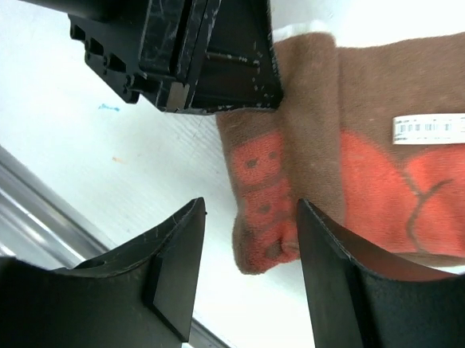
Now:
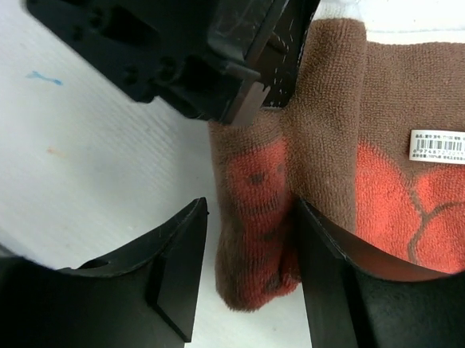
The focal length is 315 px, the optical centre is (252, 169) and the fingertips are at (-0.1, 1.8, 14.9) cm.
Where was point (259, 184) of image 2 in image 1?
[253, 168]
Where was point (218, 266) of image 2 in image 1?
[232, 235]
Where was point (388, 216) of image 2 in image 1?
[383, 197]
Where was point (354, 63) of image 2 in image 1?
[324, 66]
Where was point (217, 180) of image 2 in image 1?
[227, 167]
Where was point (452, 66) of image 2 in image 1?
[426, 57]
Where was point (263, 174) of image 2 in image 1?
[256, 160]
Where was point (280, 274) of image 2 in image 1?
[280, 243]
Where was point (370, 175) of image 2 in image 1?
[360, 160]
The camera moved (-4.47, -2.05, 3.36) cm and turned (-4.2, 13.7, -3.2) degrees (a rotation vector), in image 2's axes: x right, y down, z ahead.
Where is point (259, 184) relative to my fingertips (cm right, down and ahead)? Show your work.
Match in image 1: (253, 168)
Lens distortion: small
Without the rotation = (253, 168) rotated by (4.2, -13.7, 3.2) degrees = (177, 142)
Parallax in x = 177 - 259 = -82 px
Pixels from centre = 177 - 252 = -75 px
Depth = (focal length * move right - pixels from centre * move ahead) / parallax = (315 * (-4.47) - (-75) * 3.36) / (-82) = (-1408.05 - (-252)) / (-82) = -1156.05 / (-82) = 14.1 cm
Right of the camera = (x - centre x) * depth / focal length = (259 - 252) * 14.1 / 315 = 0.3 cm
Down from the camera = (y - centre y) * depth / focal length = (184 - 169) * 14.1 / 315 = 0.7 cm
From the fingertips = (right, down, depth) - fingertips = (0.3, 0.7, 14.1) - (-0.1, 1.8, 14.9) = (0.4, -1.1, -0.8) cm
Between the fingers? maybe
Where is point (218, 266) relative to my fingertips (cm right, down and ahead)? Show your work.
Match in image 1: (232, 235)
Lens distortion: small
Without the rotation = (232, 235) rotated by (4.2, -13.7, 3.2) degrees = (151, 210)
Parallax in x = 151 - 218 = -67 px
Pixels from centre = 151 - 252 = -101 px
Depth = (focal length * move right - pixels from centre * move ahead) / parallax = (315 * (-4.47) - (-101) * 3.36) / (-67) = (-1408.05 - (-339.36)) / (-67) = -1068.69 / (-67) = 16.0 cm
Right of the camera = (x - centre x) * depth / focal length = (218 - 252) * 16.0 / 315 = -1.7 cm
Down from the camera = (y - centre y) * depth / focal length = (266 - 169) * 16.0 / 315 = 4.9 cm
From the fingertips = (right, down, depth) - fingertips = (-1.7, 4.9, 16.0) - (-0.1, 1.8, 14.9) = (-1.6, 3.1, 1.1) cm
Between the fingers? no
